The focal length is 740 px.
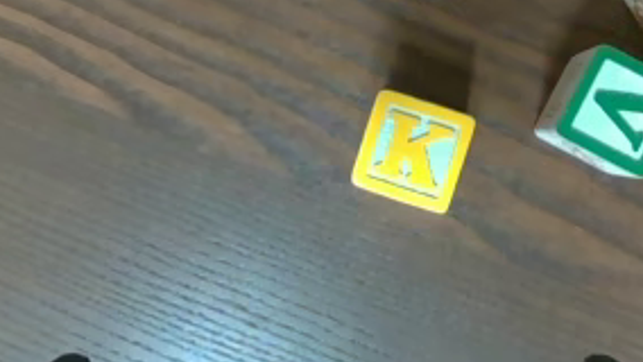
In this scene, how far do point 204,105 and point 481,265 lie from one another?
10.8 centimetres

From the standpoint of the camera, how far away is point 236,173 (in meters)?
0.25

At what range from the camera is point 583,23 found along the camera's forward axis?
0.789ft

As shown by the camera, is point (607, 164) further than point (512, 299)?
No

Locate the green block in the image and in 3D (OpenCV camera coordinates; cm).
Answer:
(614,107), at (8.5, -2.2, 21.2)

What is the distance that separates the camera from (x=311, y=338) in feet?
0.83

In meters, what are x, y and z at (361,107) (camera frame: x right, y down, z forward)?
(0.013, -0.025, 0.248)

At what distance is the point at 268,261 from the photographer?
254 mm

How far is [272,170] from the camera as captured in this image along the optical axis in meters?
0.25

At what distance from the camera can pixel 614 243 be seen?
244 millimetres

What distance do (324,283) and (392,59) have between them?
7.9 cm

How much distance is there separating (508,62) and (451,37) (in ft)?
0.07

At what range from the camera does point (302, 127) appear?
0.25m

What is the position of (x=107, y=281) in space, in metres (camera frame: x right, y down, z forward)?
(-0.074, 0.035, 0.259)

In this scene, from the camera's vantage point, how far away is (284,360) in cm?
25.5

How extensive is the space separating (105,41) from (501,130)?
139 millimetres

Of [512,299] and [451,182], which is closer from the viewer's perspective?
[451,182]
